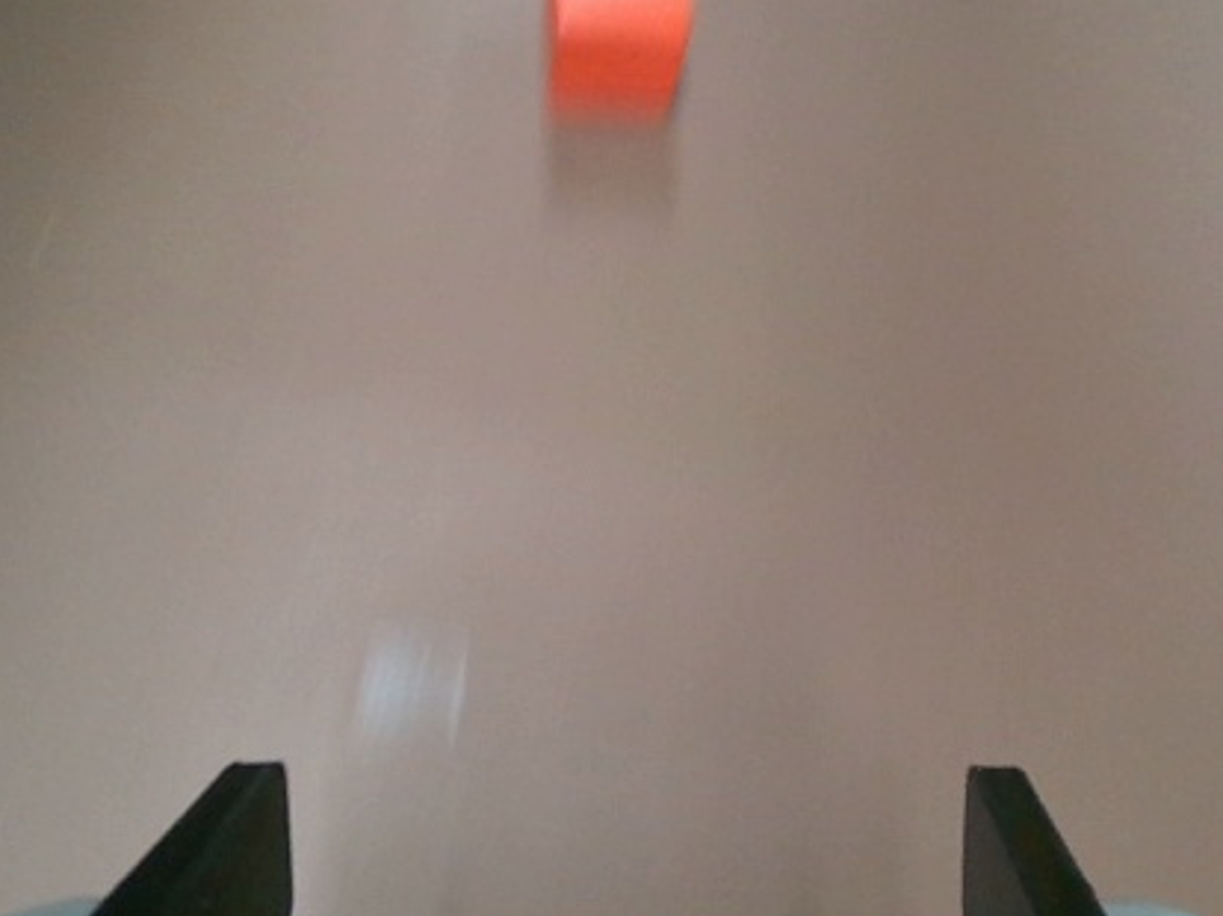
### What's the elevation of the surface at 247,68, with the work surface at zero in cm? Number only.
0.0

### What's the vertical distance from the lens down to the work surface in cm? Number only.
36.1

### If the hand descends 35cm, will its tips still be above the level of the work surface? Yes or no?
No.

